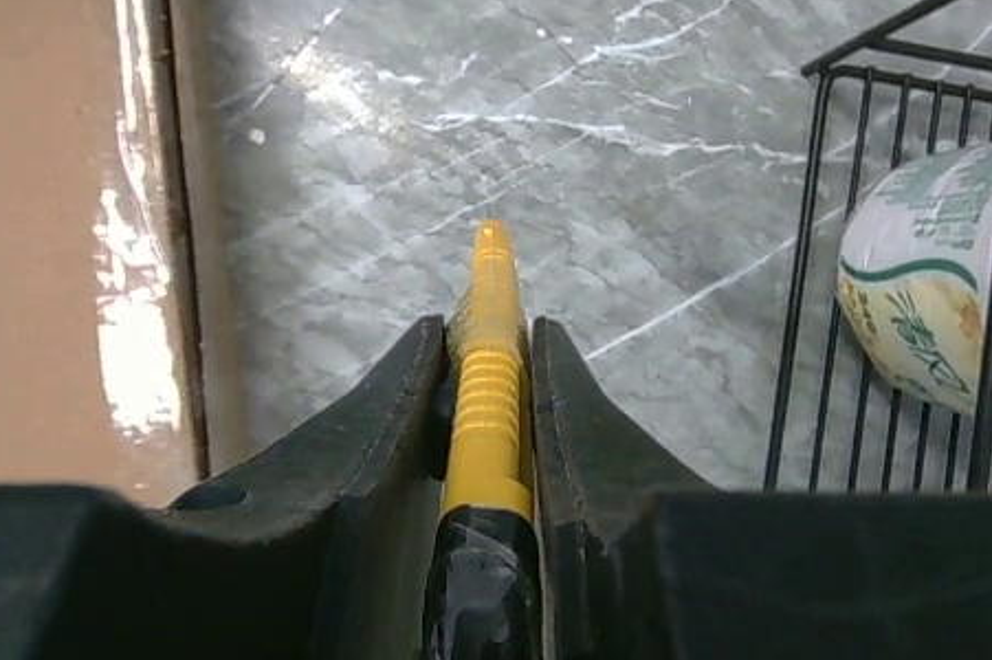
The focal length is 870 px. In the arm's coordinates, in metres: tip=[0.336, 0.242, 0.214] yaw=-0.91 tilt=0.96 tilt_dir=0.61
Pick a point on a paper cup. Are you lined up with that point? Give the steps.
Paper cup: pixel (942, 291)
Spot straight below the gripper: (487, 340)
Offset right in the image: about 0.145 m
Offset up in the image: about 0.010 m
Image right, in the arm's axes = (cos(yaw), sin(yaw)) = (cos(-0.91), sin(-0.91)) = (0.614, -0.790)
Image up, in the arm's axes = (-sin(yaw), cos(yaw)) = (0.790, 0.614)
Move = offset right * image right + offset up * image up = 0.145 * (0.614, -0.790) + 0.010 * (0.790, 0.614) = (0.097, -0.108) m
New position = tip + move = (0.336, 0.242) + (0.097, -0.108) = (0.433, 0.134) m
Length of the move = sqrt(0.097^2 + (-0.108)^2) = 0.145 m
Lined up (within 0.02 m)? 0.145 >= 0.02, so no
